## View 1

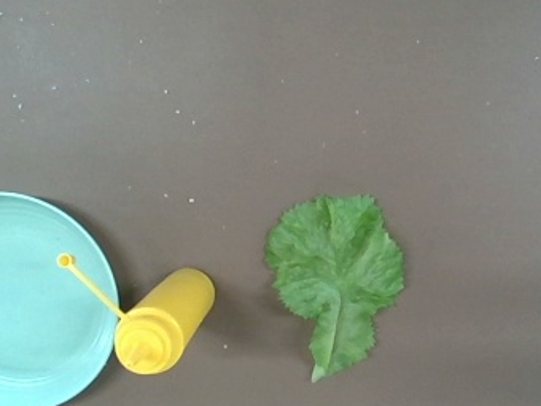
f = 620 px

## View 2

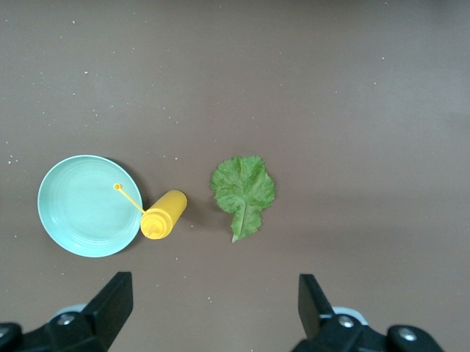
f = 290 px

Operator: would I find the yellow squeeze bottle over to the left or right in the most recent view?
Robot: Left.
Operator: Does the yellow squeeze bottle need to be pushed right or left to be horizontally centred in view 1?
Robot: Right.
